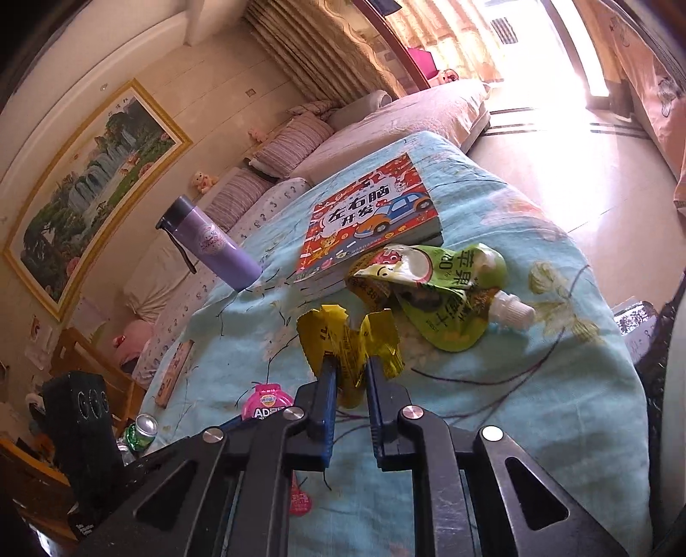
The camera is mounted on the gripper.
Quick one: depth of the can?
32.1 cm
